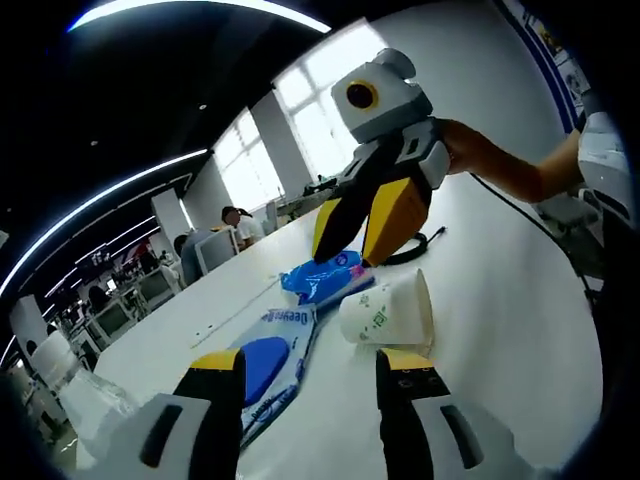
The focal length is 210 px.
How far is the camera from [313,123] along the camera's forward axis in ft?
7.991

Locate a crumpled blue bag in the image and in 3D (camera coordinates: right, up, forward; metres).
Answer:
[325, 280], at (0.013, -0.039, 0.297)

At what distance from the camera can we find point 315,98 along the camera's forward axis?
2217 mm

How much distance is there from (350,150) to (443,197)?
2.055m

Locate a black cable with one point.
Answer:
(415,245)

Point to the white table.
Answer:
[501,330]

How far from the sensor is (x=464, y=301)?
0.646 feet

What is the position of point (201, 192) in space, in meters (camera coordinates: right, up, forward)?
(-3.180, 1.676, 5.078)

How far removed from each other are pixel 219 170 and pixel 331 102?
3.253 m

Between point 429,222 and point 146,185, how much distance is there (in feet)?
18.210

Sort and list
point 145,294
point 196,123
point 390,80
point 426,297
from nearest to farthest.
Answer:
point 390,80 < point 426,297 < point 145,294 < point 196,123

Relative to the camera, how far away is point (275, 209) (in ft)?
8.400

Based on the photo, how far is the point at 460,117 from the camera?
133.4cm

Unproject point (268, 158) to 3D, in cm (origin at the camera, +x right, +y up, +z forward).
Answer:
(-80.4, 158.6, 324.2)

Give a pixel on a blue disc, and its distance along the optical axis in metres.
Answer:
(265, 366), 0.216 metres

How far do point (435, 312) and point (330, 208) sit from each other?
0.173 metres

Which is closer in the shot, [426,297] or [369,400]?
[369,400]

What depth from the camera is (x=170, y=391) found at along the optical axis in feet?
0.729

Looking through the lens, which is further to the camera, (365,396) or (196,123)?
(196,123)

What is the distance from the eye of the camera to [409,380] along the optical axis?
0.075 m

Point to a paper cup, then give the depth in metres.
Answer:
[390, 312], 0.167 metres

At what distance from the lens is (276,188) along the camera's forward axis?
344.2 cm
